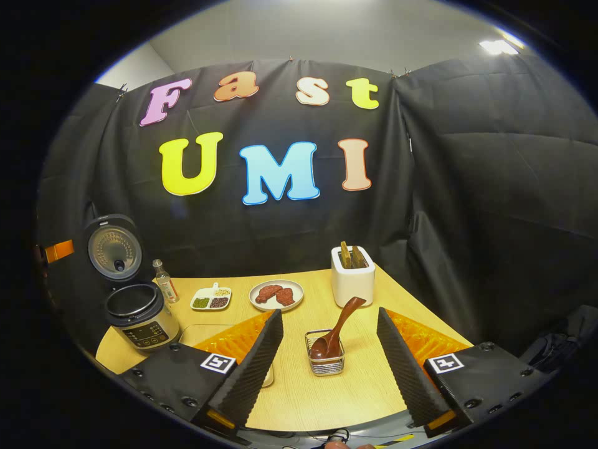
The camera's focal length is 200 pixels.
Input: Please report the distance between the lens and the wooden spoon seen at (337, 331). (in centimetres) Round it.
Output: 37 cm
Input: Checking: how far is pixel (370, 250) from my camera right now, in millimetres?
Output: 1015 mm
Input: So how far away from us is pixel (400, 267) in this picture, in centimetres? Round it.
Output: 96 cm
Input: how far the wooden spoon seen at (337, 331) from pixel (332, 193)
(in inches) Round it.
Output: 28 in
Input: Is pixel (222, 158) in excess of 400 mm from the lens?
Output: yep
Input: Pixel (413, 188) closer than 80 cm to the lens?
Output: nope
